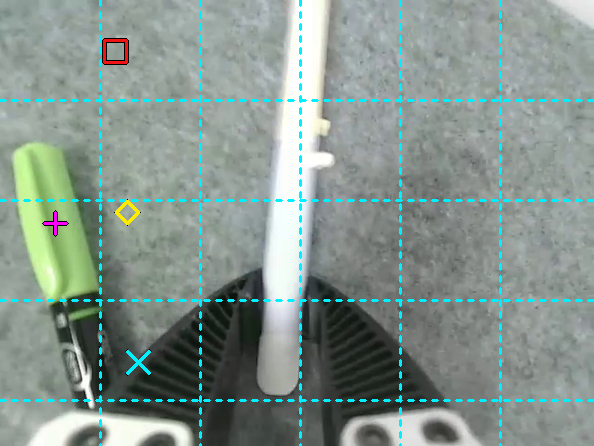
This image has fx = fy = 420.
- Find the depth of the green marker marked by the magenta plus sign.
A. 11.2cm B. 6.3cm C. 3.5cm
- A.
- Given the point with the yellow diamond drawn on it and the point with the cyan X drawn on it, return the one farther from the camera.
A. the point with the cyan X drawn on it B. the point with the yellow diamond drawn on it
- B.
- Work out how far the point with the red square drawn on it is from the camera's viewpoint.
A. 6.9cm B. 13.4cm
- B.
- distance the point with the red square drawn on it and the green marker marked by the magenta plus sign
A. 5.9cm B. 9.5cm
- A.
